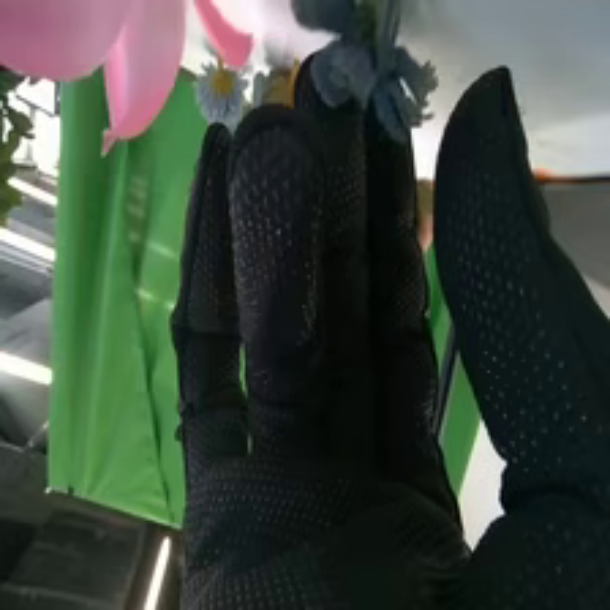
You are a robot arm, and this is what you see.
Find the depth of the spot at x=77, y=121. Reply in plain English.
Approximately 1.06 m.
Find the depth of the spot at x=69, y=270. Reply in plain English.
Approximately 1.12 m.
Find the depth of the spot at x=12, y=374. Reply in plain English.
Approximately 2.23 m.
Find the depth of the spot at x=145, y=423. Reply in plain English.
Approximately 1.30 m.
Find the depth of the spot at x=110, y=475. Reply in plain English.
Approximately 1.29 m.
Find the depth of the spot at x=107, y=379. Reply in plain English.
Approximately 1.24 m.
